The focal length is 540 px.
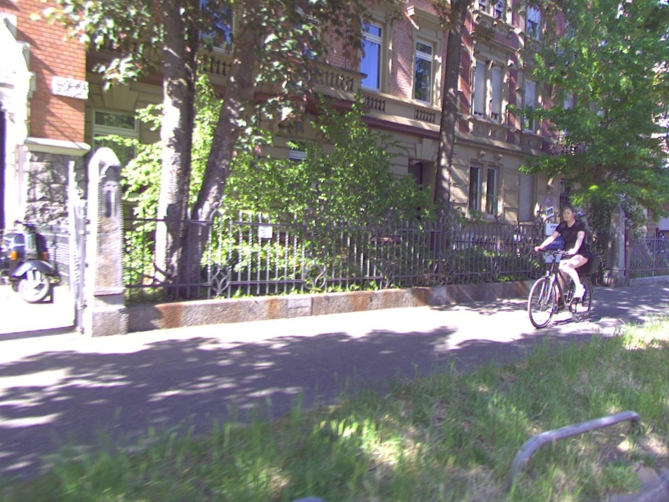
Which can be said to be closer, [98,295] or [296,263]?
[98,295]

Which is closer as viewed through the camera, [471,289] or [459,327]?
[459,327]

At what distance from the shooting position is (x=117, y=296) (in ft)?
19.6

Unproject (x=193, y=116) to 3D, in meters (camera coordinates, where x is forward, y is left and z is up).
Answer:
(7.47, 1.94, 1.78)

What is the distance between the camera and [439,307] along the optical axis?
8856mm

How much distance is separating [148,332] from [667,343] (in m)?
6.20

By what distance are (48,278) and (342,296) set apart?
4.17 meters

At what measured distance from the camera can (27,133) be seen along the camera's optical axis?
31.2 ft

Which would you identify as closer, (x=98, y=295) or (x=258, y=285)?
(x=98, y=295)

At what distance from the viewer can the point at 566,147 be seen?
2189 cm

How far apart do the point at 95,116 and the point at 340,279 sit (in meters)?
7.49

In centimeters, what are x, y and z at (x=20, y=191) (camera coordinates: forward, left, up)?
(970, 557, 103)

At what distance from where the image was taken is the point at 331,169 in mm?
12102

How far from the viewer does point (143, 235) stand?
20.7 ft

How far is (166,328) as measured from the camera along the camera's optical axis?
6244 millimetres

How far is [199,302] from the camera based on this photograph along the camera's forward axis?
6.59m

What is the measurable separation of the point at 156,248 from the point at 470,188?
14053 millimetres

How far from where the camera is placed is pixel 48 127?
976 cm

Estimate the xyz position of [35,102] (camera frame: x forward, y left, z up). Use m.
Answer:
(9.62, 5.26, 2.52)

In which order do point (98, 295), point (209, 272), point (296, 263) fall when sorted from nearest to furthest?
1. point (98, 295)
2. point (209, 272)
3. point (296, 263)

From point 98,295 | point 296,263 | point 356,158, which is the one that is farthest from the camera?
point 356,158

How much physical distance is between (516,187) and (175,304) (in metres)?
16.9

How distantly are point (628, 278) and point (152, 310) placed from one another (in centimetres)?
1199
